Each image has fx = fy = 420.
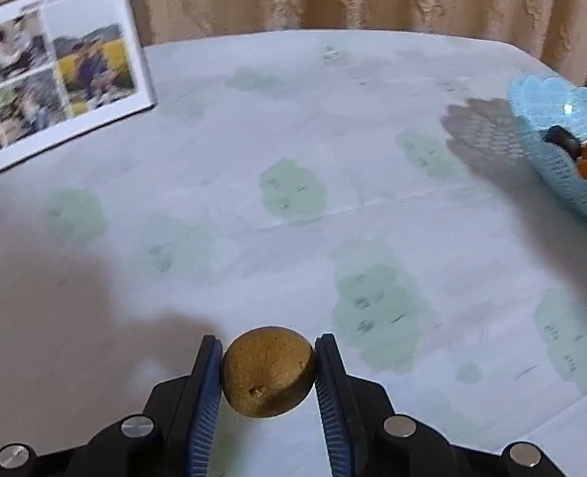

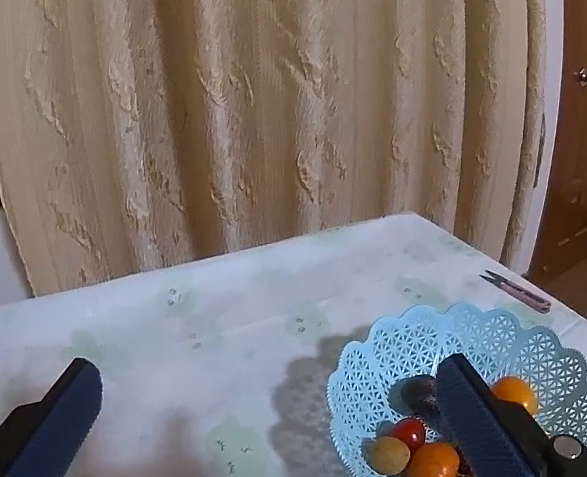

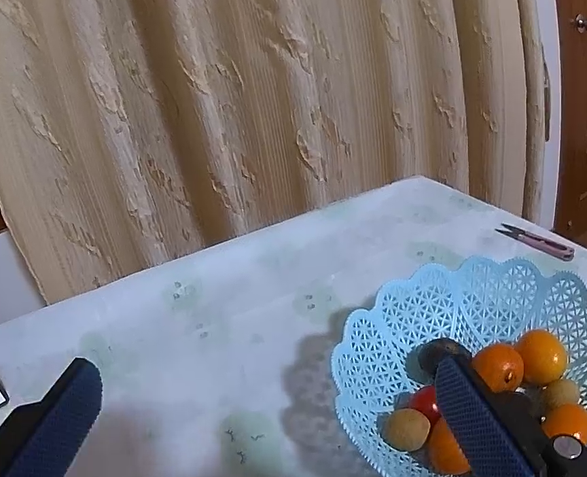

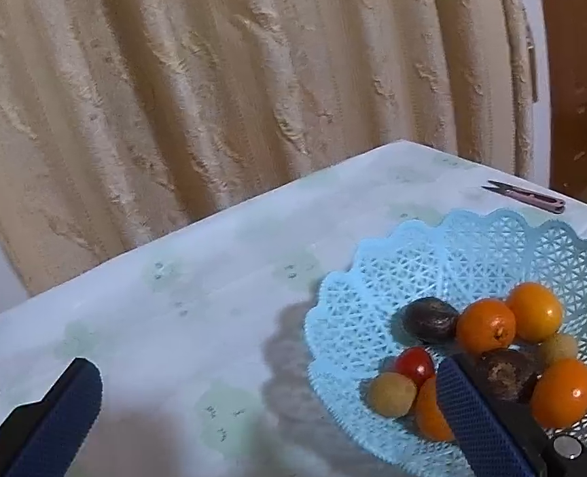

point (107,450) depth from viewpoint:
0.249 m
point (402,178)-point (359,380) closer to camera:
point (359,380)
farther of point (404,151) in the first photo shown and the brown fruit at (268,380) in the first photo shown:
point (404,151) in the first photo shown
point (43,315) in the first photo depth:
0.204 m
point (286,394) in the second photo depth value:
0.334 m
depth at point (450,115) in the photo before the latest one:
0.823 m
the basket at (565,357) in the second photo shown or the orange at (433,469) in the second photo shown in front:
the orange
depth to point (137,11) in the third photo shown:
0.567 m
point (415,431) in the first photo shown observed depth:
0.074 m
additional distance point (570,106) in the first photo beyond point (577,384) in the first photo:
0.174 m
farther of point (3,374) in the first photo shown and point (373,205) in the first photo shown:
point (373,205) in the first photo shown
